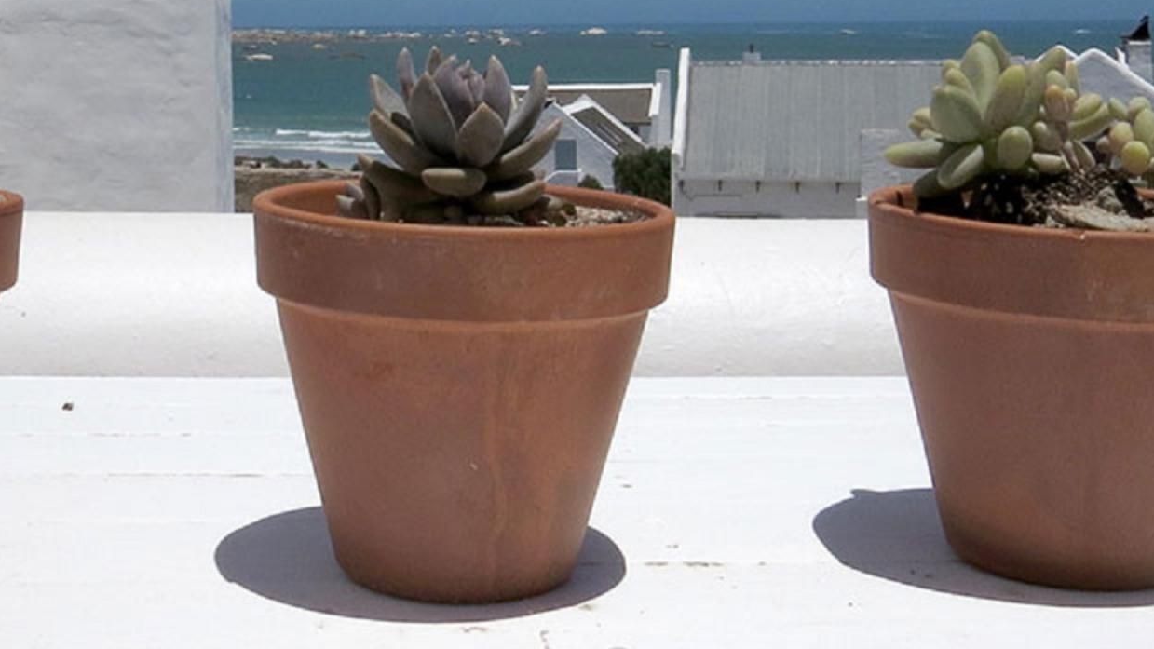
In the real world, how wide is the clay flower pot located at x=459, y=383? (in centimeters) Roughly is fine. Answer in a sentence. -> The width of the clay flower pot located at x=459, y=383 is 17 cm.
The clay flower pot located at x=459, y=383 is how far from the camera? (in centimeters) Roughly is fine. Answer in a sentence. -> The clay flower pot located at x=459, y=383 appears at a camera distance of 98 cm.
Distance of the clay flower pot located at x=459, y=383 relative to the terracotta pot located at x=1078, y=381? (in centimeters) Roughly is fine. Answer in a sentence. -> The estimated distance from the clay flower pot located at x=459, y=383 to the terracotta pot located at x=1078, y=381 is 28 cm.
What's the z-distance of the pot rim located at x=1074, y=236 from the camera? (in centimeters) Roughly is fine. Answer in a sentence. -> The estimated depth of the pot rim located at x=1074, y=236 from the camera is 99 cm.
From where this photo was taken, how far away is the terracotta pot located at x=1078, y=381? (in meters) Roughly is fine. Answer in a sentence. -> The terracotta pot located at x=1078, y=381 lies at roughly 1.01 m from the camera.
